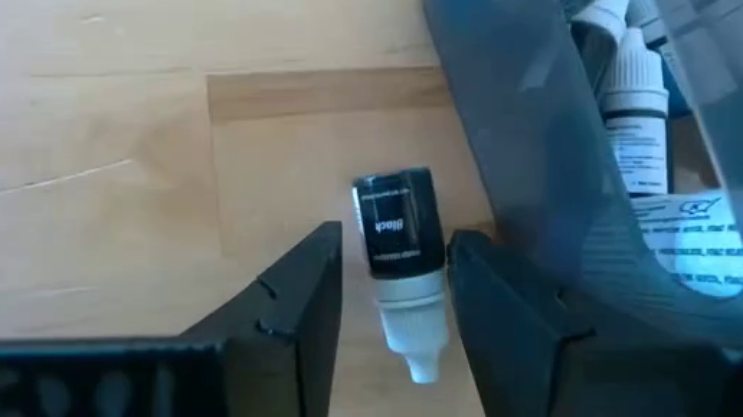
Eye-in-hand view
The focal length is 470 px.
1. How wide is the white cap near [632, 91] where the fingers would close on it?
about 1.2 cm
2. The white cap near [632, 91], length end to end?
about 2.0 cm
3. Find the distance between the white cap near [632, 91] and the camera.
about 10.8 cm
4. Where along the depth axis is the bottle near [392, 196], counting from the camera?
about 10.2 cm
